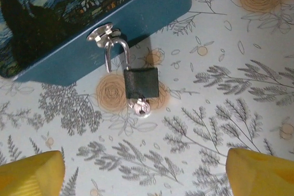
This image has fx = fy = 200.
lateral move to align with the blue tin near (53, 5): Left by 7 centimeters
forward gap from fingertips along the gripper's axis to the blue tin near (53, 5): 9 centimeters
